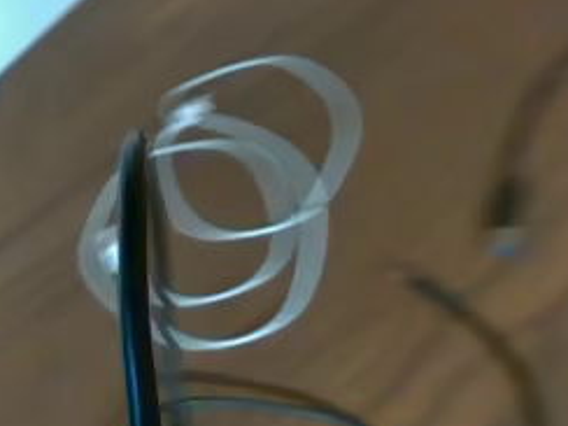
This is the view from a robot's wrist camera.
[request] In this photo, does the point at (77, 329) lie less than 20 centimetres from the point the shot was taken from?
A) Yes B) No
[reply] B) No
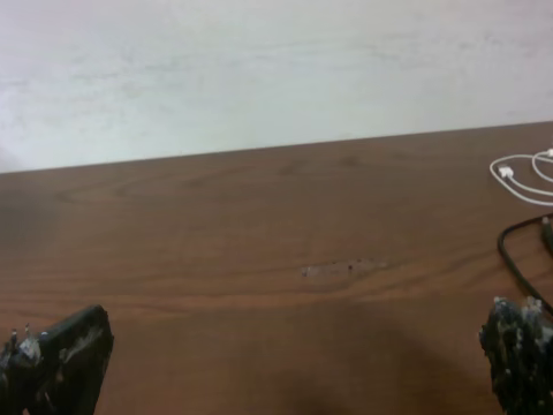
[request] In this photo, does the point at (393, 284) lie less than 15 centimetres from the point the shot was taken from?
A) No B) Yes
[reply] A) No
